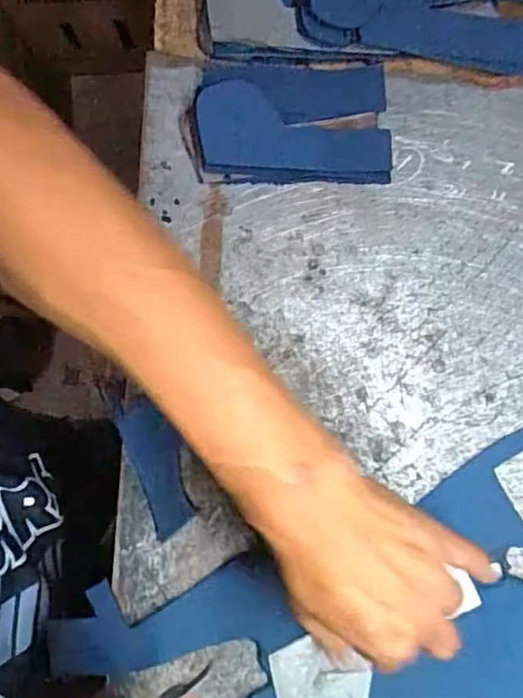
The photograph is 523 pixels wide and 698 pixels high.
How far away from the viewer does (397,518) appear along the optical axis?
31.7 cm

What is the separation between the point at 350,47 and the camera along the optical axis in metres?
0.451

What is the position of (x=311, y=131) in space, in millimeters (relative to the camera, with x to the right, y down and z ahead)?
(37, -161, 446)

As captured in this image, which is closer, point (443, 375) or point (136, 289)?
point (136, 289)

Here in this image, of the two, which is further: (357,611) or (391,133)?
(391,133)

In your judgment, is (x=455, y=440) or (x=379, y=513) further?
(x=455, y=440)

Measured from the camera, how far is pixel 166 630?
392 mm

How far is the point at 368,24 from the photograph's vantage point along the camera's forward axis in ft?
1.458

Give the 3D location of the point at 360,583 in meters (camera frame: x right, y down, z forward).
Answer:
(0.047, 0.111, 0.304)

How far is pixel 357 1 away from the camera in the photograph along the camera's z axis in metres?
0.439

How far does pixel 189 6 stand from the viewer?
1.525 feet

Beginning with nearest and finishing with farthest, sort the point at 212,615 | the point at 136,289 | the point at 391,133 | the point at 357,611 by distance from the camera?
the point at 136,289
the point at 357,611
the point at 212,615
the point at 391,133

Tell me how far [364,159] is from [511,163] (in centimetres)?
11.1

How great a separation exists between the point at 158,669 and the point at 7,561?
127 millimetres

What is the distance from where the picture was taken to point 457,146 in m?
0.452

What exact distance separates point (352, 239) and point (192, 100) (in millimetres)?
159

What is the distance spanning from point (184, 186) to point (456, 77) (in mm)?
224

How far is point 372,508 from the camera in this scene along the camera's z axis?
30.8 centimetres

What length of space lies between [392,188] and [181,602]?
31.6 cm

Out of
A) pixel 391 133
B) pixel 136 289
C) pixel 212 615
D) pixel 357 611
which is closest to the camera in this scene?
pixel 136 289

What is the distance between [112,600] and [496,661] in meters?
0.243

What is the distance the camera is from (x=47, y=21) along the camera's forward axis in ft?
4.157

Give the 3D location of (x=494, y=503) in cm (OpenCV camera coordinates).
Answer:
(15.4, 10.1, 41.7)
